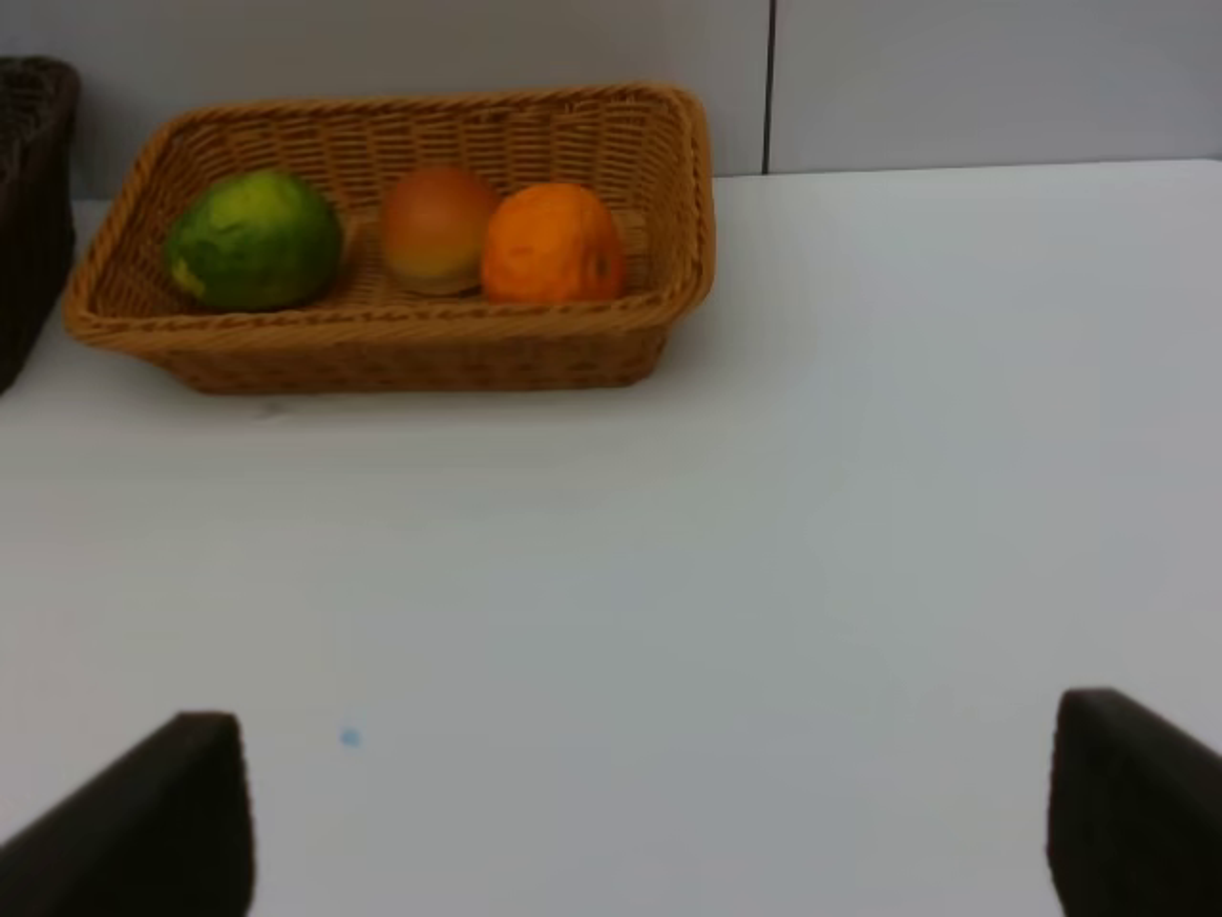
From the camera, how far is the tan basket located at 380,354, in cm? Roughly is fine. Roughly 54 centimetres.
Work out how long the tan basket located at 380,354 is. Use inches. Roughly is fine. Roughly 12 inches.
